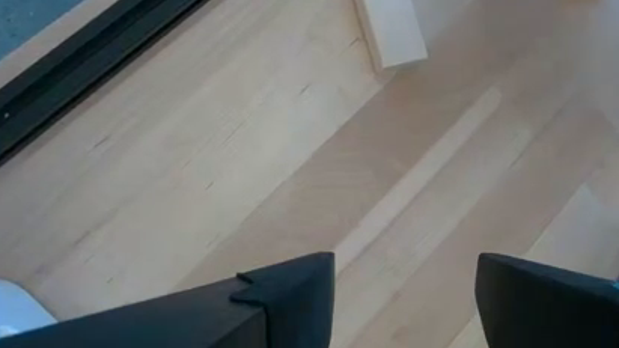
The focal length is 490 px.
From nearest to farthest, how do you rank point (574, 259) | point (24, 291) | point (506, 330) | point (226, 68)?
point (506, 330) < point (24, 291) < point (226, 68) < point (574, 259)

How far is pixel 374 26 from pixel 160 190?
15.1 centimetres

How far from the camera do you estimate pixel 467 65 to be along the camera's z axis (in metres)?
0.309

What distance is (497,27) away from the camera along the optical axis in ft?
1.040

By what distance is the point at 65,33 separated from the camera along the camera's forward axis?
25.0 cm

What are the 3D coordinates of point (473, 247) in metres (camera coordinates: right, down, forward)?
(0.104, 0.047, 0.297)

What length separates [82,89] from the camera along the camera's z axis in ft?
0.829

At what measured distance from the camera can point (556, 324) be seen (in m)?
0.070

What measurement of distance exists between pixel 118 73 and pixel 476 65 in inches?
8.38

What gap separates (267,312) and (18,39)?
1117 millimetres

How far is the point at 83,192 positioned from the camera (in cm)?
25.6

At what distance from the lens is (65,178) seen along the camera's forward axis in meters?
0.255

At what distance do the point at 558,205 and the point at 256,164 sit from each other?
20.2 centimetres

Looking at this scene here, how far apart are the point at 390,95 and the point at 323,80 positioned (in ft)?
0.140

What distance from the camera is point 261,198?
27.3 centimetres

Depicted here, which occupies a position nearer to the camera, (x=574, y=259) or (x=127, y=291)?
(x=127, y=291)

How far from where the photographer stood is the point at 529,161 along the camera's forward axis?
1.023 ft

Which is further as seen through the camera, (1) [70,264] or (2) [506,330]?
(1) [70,264]

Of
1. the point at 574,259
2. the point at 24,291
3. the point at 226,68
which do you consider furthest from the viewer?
the point at 574,259

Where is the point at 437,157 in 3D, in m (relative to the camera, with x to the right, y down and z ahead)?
(0.080, -0.010, 0.298)

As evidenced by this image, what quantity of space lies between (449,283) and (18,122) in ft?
0.800

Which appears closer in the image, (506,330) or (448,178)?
(506,330)

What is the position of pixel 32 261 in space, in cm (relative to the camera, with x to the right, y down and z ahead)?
(-13.2, 4.2, 24.8)
